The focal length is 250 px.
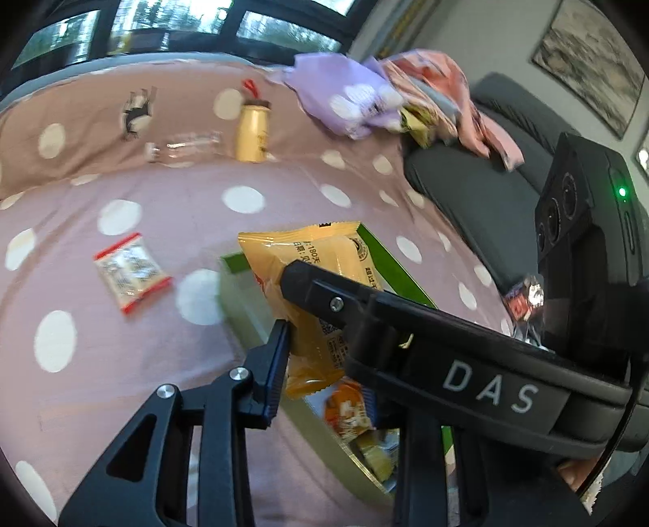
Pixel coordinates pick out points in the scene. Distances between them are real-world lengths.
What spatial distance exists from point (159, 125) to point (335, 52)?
47.23 inches

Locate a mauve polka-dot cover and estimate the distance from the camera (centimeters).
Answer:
(122, 365), 16.5 centimeters

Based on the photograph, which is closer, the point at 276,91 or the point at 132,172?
the point at 132,172

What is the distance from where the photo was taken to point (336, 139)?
59.6 cm

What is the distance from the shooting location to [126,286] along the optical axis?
0.686ft

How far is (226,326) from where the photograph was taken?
244mm

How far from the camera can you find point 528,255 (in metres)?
0.578

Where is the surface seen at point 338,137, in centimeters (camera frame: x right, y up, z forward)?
(3.3, 33.6, 59.5)

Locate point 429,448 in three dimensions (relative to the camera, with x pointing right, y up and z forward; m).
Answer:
(0.025, -0.044, 0.044)

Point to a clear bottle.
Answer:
(184,144)

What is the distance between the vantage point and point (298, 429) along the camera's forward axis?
199 mm

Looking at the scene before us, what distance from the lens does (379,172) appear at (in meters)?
0.714

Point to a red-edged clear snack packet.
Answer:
[130, 272]

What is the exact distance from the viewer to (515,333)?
522mm

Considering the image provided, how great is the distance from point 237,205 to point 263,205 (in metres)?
0.044

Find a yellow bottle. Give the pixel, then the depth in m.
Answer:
(252,133), 0.447 m

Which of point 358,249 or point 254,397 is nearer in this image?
point 254,397

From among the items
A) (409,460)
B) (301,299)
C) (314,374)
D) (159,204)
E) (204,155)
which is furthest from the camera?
(204,155)

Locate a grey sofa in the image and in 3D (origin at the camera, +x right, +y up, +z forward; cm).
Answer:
(486, 194), at (51.5, 22.4, 64.9)

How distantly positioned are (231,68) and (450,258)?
69.1 centimetres

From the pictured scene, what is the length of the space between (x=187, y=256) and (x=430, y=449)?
0.309m

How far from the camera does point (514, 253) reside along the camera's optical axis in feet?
1.956
